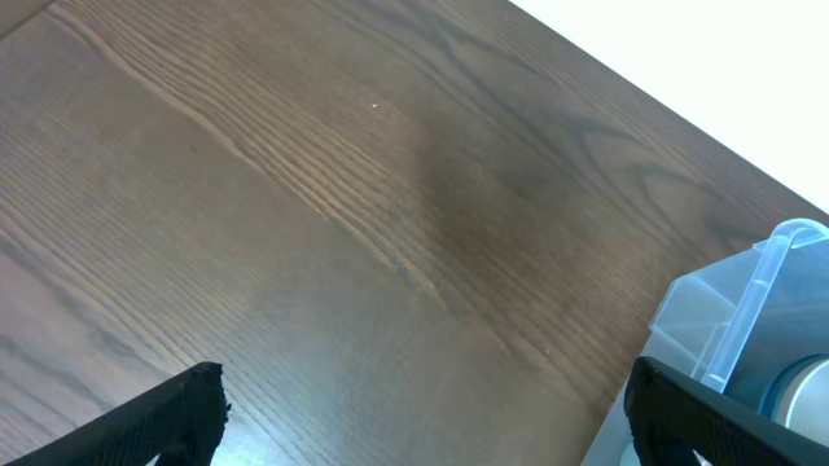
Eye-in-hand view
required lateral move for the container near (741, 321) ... right
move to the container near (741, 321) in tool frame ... right by 0.225 m, down by 0.109 m, forward by 0.162 m
